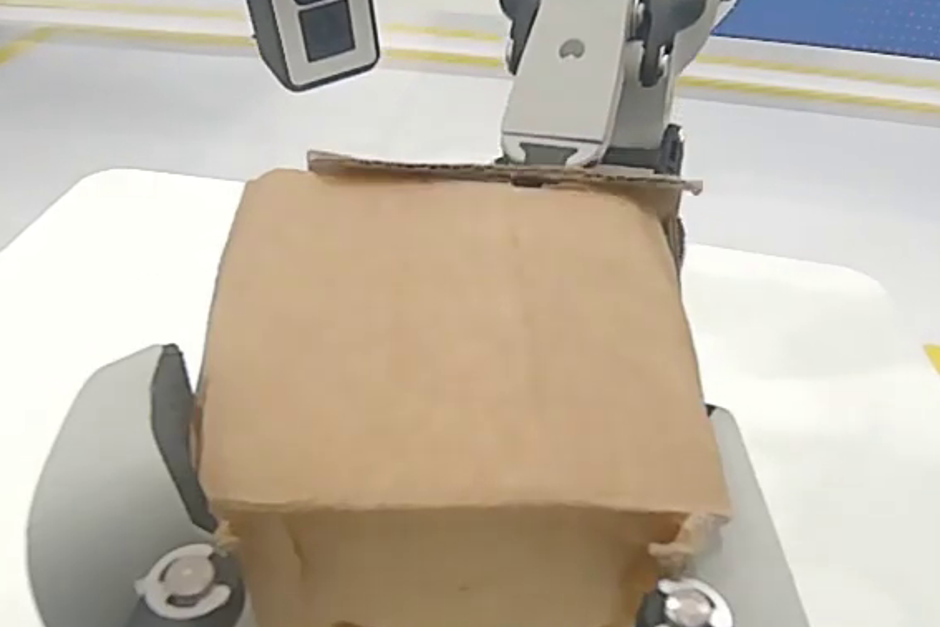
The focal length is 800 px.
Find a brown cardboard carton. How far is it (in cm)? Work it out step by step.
Location: (456, 447)
Edges: (200, 462), (723, 479)
Apparent size = sqrt((723 - 200)**2 + (479 - 462)**2) = 523 px
Physical size ~ 6.8 cm
Distance from the camera = focal length * physical size / apparent size = 800 * 6.8 / 523 = 10.4 cm
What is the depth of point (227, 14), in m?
2.871
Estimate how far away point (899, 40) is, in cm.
272.1
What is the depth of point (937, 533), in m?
0.381
